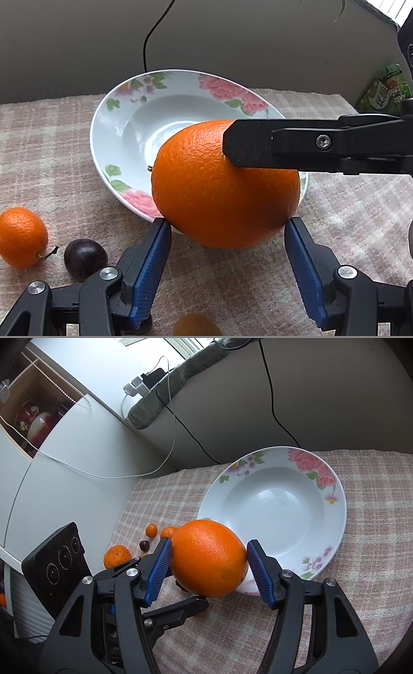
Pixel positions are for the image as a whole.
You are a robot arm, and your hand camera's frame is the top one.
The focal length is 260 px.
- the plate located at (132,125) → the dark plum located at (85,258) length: 11.7 centimeters.
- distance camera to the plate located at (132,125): 20.9 centimeters.
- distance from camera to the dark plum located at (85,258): 13.0 centimeters.
